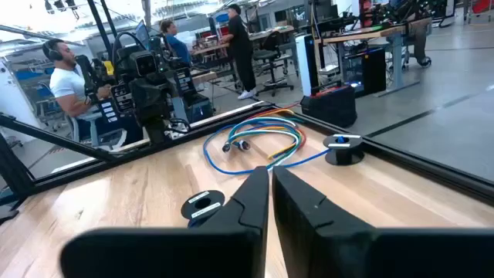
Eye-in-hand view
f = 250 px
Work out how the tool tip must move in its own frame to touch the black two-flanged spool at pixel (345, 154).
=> Right by 165 mm, down by 129 mm and forward by 306 mm.
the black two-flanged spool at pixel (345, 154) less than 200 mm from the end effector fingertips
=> No.
